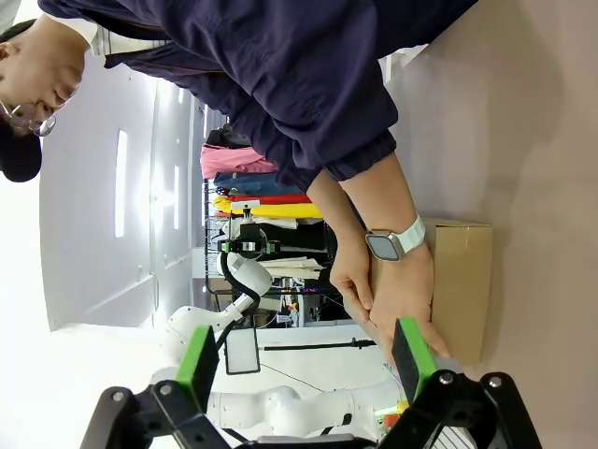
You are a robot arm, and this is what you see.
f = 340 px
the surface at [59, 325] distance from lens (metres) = 1.94
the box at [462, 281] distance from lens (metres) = 0.36
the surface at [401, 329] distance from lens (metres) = 0.13
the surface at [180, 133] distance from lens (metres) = 5.49
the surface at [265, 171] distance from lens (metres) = 2.12
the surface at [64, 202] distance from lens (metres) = 2.12
